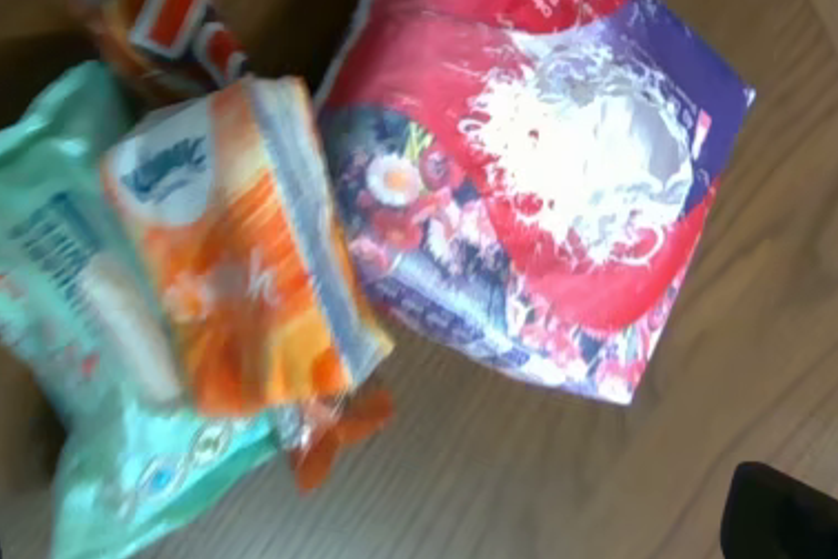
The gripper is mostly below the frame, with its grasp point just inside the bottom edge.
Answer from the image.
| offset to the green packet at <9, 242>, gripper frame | 8 cm left, then 1 cm up, then 9 cm forward |
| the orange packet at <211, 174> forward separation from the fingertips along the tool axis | 8 cm |
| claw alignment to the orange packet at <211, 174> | 3 cm left, then 3 cm up |
